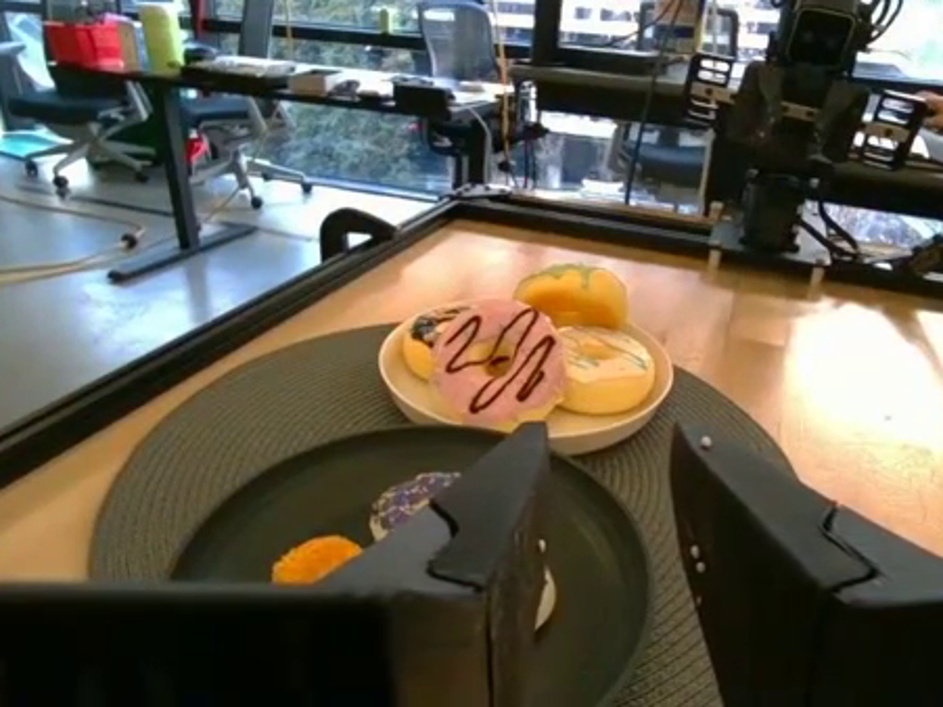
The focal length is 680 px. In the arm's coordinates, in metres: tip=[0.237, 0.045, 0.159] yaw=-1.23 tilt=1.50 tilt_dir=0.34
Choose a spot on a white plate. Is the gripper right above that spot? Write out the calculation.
White plate: pixel (584, 434)
Going straight down, the gripper lands: below the image
Offset right in the image ≈ 0.020 m
Offset up in the image ≈ 0.231 m
Image right, in the arm's axes = (cos(yaw), sin(yaw)) = (cos(-1.23), sin(-1.23)) = (0.334, -0.942)
Image up, in the arm's axes = (-sin(yaw), cos(yaw)) = (0.942, 0.334)
Move = offset right × image right + offset up × image up = 0.020 × (0.334, -0.942) + 0.231 × (0.942, 0.334) = (0.224, 0.058) m
Goal = tip + move = (0.237, 0.045) + (0.224, 0.058) = (0.461, 0.103) m
Length of the move = √(0.224² + 0.058²) = 0.231 m
Lined up (within 0.02 m)? 0.231 ≥ 0.02, so no
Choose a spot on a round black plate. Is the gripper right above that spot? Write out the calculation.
Round black plate: pixel (306, 498)
Going straight down, the gripper lands: below the image
Offset right in the image ≈ -0.113 m
Offset up in the image ≈ 0.166 m
Image right, in the arm's axes = (cos(yaw), sin(yaw)) = (cos(-1.23), sin(-1.23)) = (0.334, -0.942)
Image up, in the arm's axes = (-sin(yaw), cos(yaw)) = (0.942, 0.334)
Move = offset right × image right + offset up × image up = -0.113 × (0.334, -0.942) + 0.166 × (0.942, 0.334) = (0.119, 0.162) m
Goal = tip + move = (0.237, 0.045) + (0.119, 0.162) = (0.356, 0.207) m
Length of the move = √(0.119² + 0.162²) = 0.201 m
Lined up (within 0.02 m)? 0.201 ≥ 0.02, so no
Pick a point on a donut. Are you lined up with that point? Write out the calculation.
Donut: pixel (496, 379)
Going straight down, the gripper lands: below the image
Offset right in the image ≈ -0.032 m
Offset up in the image ≈ 0.259 m
Image right, in the arm's axes = (cos(yaw), sin(yaw)) = (cos(-1.23), sin(-1.23)) = (0.334, -0.942)
Image up, in the arm's axes = (-sin(yaw), cos(yaw)) = (0.942, 0.334)
Move = offset right × image right + offset up × image up = -0.032 × (0.334, -0.942) + 0.259 × (0.942, 0.334) = (0.233, 0.117) m
Goal = tip + move = (0.237, 0.045) + (0.233, 0.117) = (0.470, 0.162) m
Length of the move = √(0.233² + 0.117²) = 0.261 m
Lined up (within 0.02 m)? 0.261 ≥ 0.02, so no
